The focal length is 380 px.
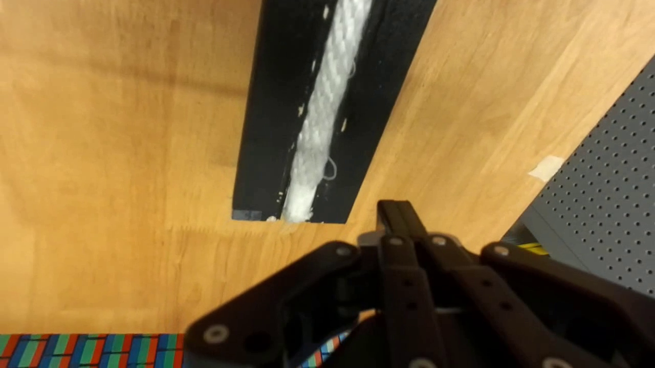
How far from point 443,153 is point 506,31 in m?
0.09

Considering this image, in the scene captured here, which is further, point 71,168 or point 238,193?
point 71,168

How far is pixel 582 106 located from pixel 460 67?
0.11m

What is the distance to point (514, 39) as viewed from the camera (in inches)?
9.13

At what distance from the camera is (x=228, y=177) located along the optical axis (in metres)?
0.26

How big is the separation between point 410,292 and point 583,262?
0.92 m

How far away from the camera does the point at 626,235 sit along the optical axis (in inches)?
29.55

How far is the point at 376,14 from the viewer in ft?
0.49

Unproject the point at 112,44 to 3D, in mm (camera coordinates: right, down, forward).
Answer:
(-112, -73, 193)

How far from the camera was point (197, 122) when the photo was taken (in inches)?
9.02

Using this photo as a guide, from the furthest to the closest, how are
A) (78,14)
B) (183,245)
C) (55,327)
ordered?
(55,327), (183,245), (78,14)

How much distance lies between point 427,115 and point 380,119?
8.5 centimetres

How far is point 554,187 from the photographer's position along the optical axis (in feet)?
3.01

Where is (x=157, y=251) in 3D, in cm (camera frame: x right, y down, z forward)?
(-13.3, 5.1, 29.2)

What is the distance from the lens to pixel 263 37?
14.9cm

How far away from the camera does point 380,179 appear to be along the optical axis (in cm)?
28.7

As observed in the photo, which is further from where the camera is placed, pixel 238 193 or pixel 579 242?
pixel 579 242

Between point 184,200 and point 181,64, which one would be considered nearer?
point 181,64

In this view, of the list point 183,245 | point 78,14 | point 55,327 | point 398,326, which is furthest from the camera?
point 55,327

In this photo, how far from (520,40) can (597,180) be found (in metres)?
0.75

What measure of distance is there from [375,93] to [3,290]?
1.046 ft

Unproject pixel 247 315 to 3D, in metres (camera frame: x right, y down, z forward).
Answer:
(-0.020, 0.031, 0.091)

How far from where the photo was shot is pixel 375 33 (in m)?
0.15
